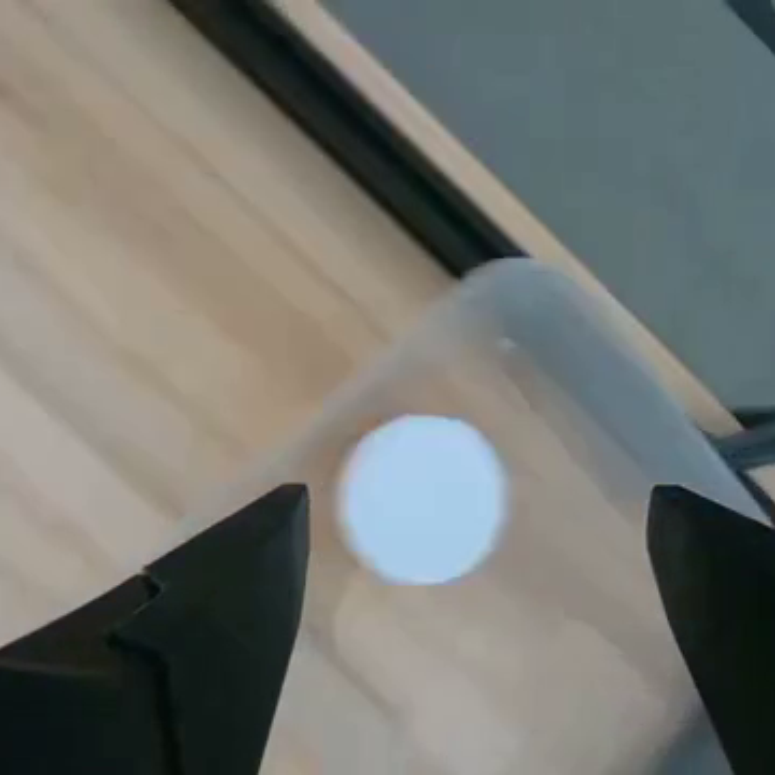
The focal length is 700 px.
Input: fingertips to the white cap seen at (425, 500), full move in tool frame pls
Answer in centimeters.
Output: 1.0cm to the left; 3.7cm down; 6.8cm forward
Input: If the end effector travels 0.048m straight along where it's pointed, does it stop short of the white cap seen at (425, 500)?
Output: Yes
